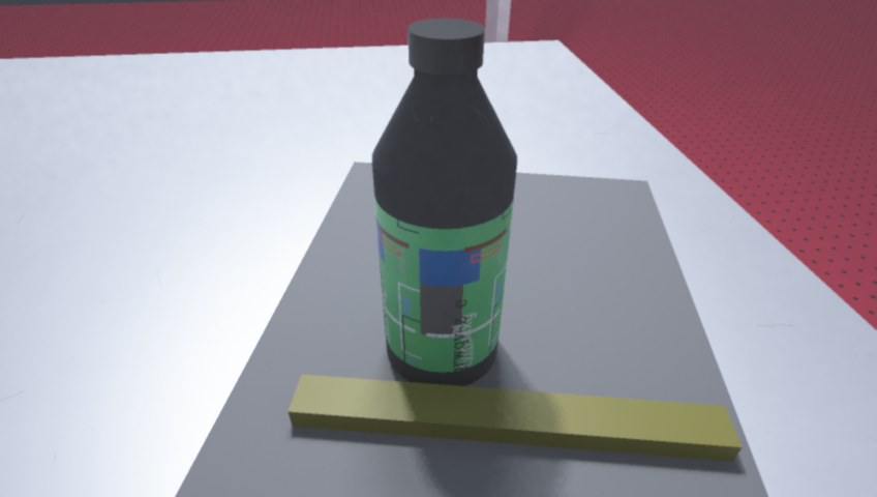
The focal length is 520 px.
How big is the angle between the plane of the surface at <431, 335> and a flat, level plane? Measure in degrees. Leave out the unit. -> 90
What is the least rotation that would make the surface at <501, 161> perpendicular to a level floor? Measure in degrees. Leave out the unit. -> 29
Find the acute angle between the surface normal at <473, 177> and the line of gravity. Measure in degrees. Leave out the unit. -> 61
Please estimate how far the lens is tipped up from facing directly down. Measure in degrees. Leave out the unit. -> 53
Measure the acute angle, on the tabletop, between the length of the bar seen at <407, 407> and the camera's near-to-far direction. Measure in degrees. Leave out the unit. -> 85
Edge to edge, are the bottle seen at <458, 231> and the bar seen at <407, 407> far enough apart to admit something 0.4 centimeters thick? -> yep
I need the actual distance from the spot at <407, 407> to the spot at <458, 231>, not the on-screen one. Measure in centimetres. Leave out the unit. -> 9.8
